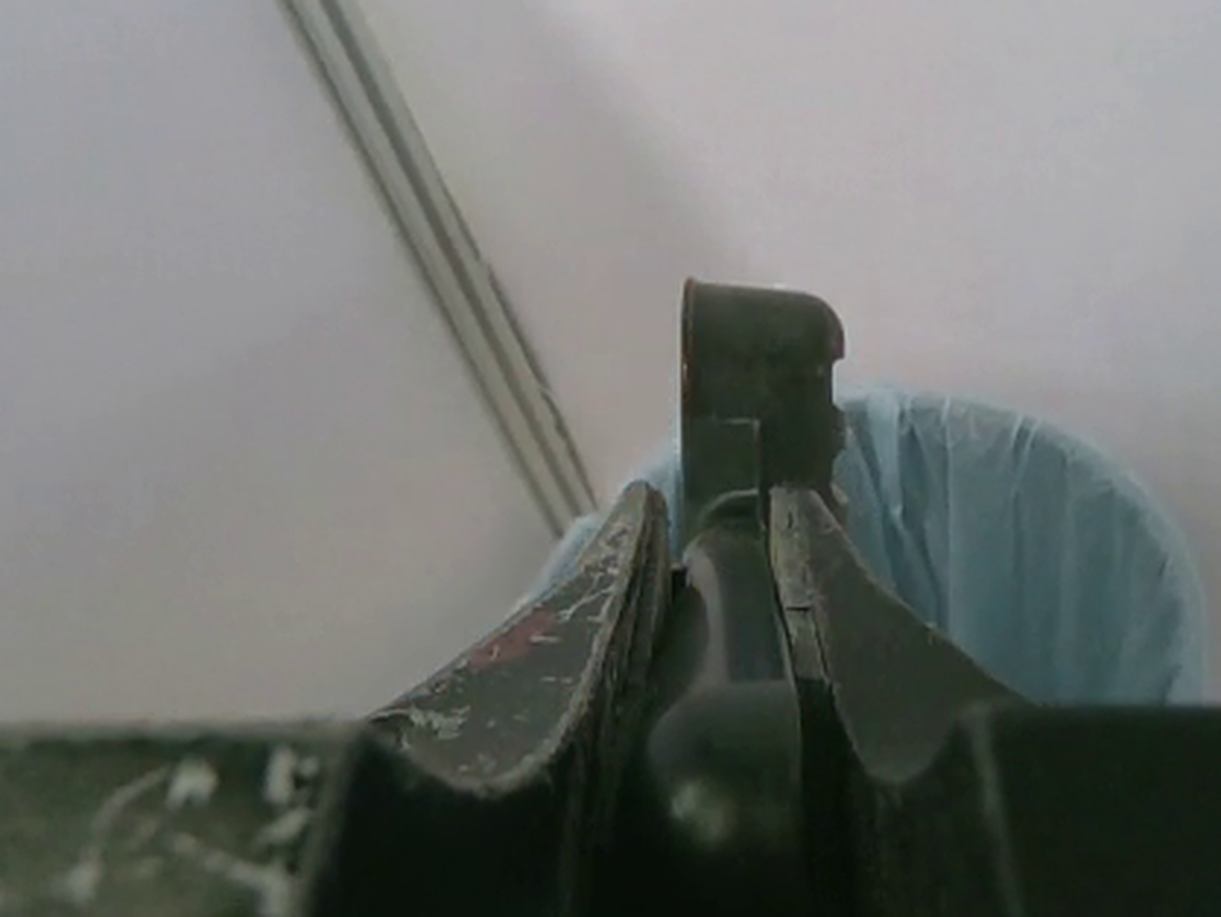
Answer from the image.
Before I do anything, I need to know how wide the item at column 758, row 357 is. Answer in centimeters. 2.4
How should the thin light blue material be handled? It should be handled gently, so that it does not tear or snag.
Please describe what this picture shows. A dark, worn gripper holds a dark object between its two jaws, with a rounded item covered in light blue plastic behind it and a pale surface crossed by a diagonal strip in the background.
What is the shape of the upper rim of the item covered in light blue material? Curved and rounded.
